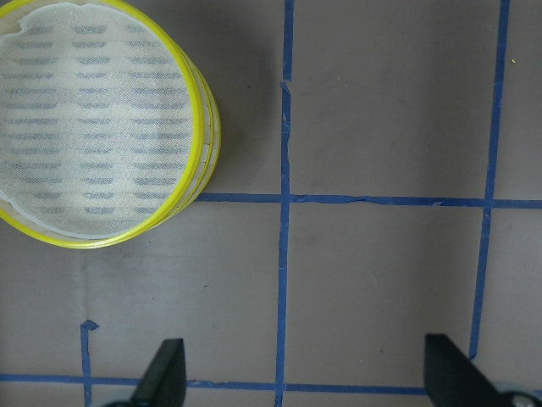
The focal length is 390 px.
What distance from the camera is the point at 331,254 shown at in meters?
0.471

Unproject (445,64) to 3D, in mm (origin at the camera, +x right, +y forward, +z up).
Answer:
(192, 437, 155)

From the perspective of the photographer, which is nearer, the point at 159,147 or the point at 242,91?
the point at 159,147

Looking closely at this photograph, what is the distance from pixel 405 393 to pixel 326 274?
185 mm

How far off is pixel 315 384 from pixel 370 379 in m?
0.069

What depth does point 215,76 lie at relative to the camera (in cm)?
44.5

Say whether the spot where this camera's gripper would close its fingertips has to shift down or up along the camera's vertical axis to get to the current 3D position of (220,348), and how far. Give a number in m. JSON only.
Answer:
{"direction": "down", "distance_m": 0.122}

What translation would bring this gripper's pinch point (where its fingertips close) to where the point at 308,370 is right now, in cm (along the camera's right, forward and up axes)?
(3.3, 33.2, -15.1)

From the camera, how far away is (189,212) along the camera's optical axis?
0.468 meters

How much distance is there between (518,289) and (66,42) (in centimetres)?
55.6

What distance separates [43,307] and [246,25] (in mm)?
419

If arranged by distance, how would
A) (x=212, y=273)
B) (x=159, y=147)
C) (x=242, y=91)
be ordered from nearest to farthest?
(x=159, y=147), (x=242, y=91), (x=212, y=273)

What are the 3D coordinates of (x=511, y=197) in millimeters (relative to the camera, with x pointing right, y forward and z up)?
(277, 456, 7)

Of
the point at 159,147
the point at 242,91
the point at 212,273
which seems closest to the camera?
the point at 159,147

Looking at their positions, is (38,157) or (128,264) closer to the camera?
(38,157)

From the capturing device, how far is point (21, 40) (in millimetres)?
355

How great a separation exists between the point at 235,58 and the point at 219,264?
0.240 m

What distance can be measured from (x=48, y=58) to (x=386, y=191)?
1.221 ft

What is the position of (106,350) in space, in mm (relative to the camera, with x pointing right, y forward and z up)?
(-210, 495, -185)

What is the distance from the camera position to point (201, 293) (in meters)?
0.482

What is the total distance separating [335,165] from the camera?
45.6cm

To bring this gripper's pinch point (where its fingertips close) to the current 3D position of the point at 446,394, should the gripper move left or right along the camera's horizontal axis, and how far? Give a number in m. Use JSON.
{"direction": "right", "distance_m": 0.044}

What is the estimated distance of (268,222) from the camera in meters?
0.467

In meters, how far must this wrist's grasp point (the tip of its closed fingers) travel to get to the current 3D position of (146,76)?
0.296

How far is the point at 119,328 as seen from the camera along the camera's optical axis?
0.491m

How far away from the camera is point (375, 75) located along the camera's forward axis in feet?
1.446
